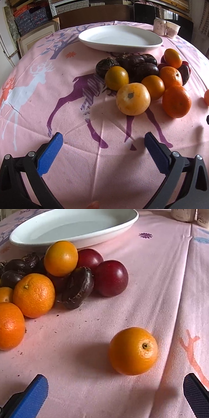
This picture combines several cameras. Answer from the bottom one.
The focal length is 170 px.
Q: What would you say the width of the lone orange at (x=133, y=351) is in cm?
A: 3.6 cm
Q: Depth of the lone orange at (x=133, y=351) from the viewer in cm?
A: 11.0 cm
